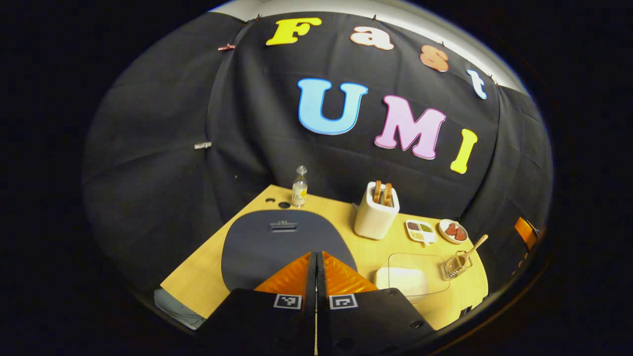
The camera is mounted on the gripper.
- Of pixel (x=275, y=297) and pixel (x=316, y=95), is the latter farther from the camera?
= Yes
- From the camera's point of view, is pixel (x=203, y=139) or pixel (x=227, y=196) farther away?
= pixel (x=227, y=196)
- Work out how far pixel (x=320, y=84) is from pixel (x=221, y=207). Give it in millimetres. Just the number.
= 1005
